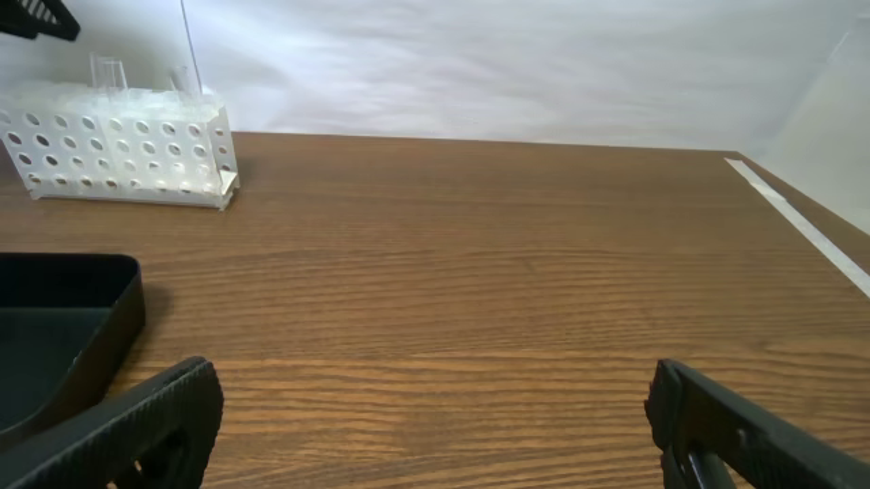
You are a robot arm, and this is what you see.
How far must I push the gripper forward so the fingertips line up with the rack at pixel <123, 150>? 29.1 cm
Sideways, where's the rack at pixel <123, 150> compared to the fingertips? 29.9 cm to the left
